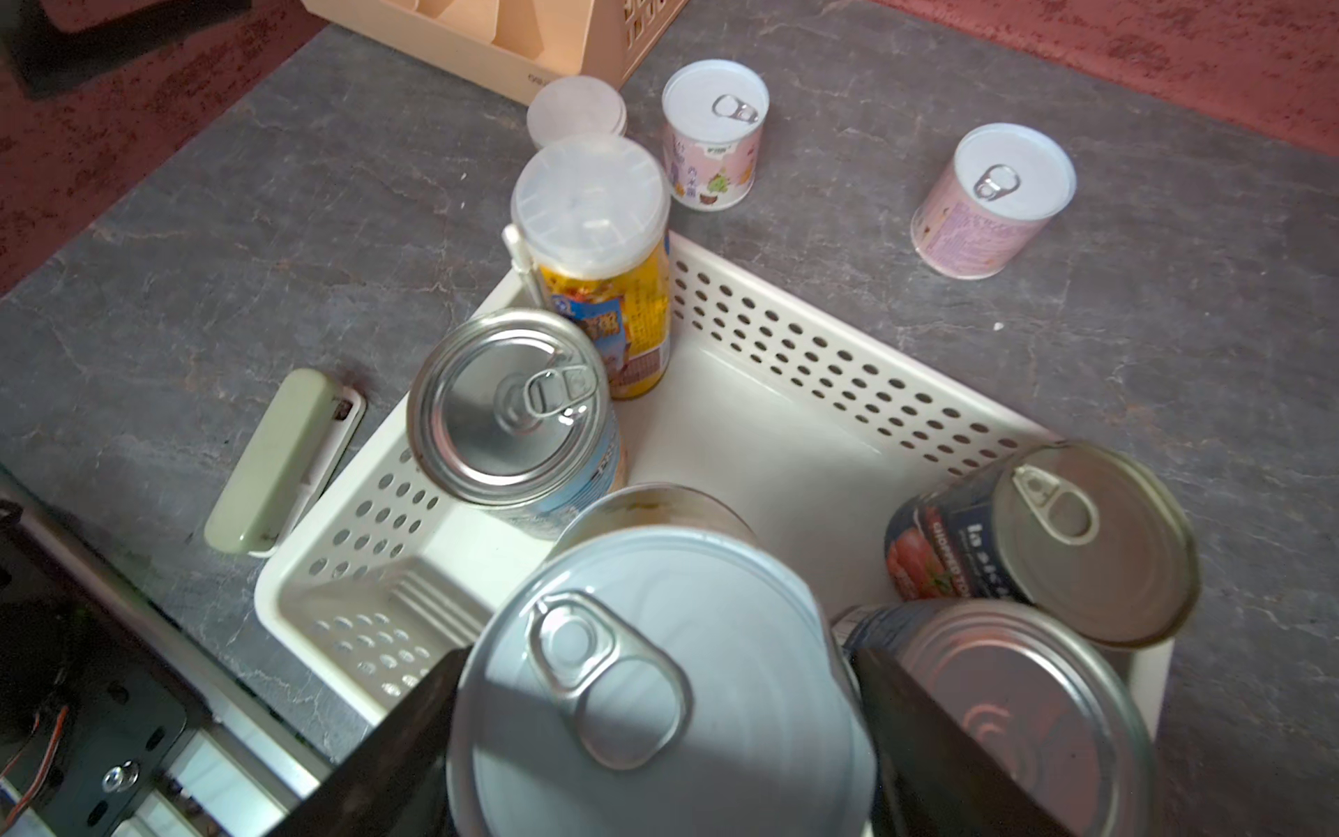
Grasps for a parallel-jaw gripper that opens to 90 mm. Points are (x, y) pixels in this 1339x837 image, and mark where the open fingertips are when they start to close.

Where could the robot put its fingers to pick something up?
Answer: [[929, 172], [1045, 242]]

